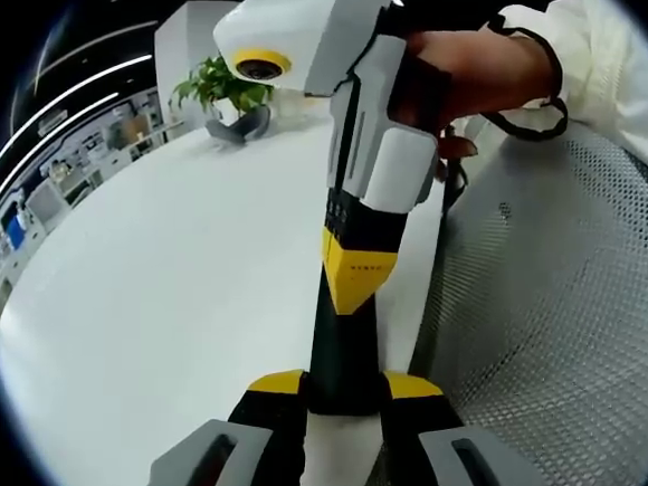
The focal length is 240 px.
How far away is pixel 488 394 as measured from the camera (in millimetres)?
83

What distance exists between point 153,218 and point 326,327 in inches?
12.88

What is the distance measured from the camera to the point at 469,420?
0.270 ft

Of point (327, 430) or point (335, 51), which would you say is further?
point (327, 430)

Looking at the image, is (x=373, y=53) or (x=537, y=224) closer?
(x=373, y=53)

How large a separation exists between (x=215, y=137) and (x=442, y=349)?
0.581 meters

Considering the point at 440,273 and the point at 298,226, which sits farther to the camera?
the point at 298,226

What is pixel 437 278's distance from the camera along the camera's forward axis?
7.65 inches

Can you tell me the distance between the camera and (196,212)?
28.6 centimetres

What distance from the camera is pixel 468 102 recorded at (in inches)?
3.33

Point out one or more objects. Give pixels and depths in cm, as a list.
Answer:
- potted plant (216,82): 48.2 cm
- black remote control (346,352): 11.2 cm
- broad white table (146,269): 20.7 cm

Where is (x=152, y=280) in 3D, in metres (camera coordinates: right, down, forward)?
(-0.178, 0.036, 0.194)

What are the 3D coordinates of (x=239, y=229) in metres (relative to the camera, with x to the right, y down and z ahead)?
(-0.091, -0.015, 0.244)

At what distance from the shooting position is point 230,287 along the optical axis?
18.3 centimetres

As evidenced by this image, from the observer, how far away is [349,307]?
4.72 inches

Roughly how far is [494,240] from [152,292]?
303 millimetres

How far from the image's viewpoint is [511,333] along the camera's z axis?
0.093m

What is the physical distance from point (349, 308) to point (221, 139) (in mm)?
516
